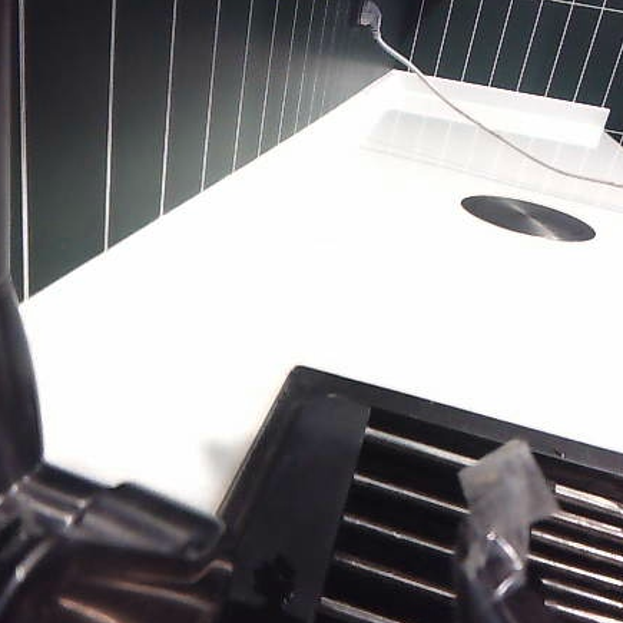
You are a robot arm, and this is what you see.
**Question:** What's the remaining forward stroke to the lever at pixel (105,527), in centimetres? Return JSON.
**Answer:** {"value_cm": 4.2}

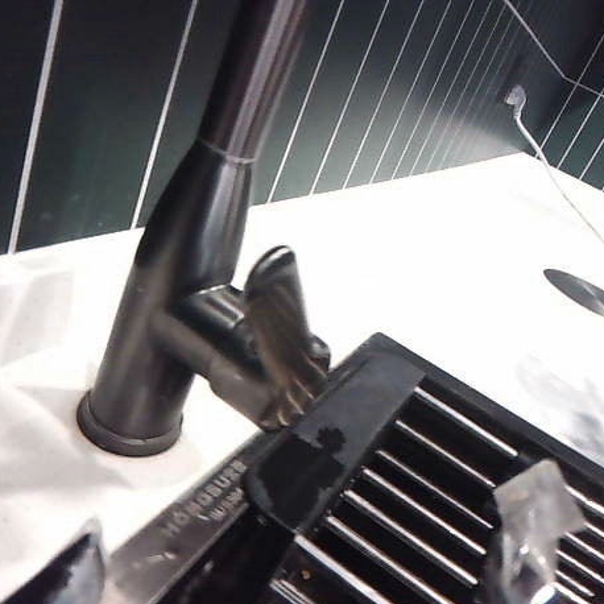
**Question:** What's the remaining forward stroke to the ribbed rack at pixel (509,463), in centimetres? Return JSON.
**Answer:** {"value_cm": 26.1}

